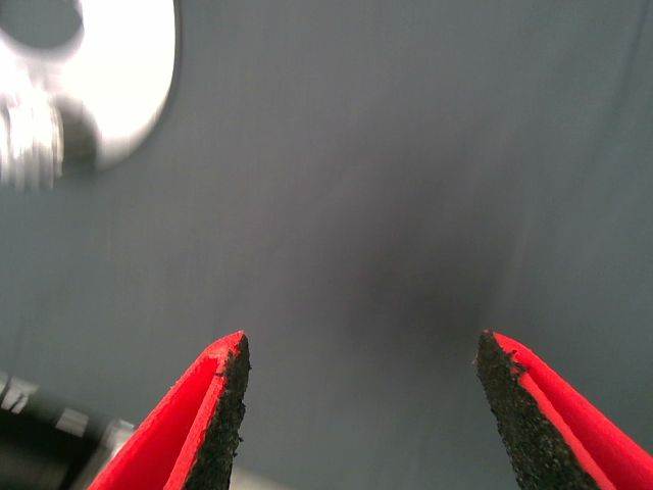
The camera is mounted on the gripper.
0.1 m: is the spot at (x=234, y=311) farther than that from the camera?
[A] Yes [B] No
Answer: A
